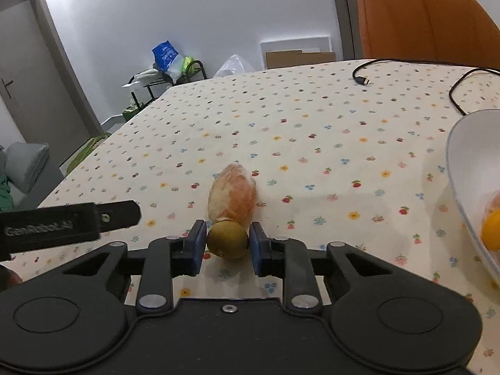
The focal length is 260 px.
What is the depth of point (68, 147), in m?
2.286
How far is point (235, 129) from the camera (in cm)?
29.8
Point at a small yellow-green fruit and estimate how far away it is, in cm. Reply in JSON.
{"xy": [226, 238], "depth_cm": 12.5}
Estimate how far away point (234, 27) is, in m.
1.517
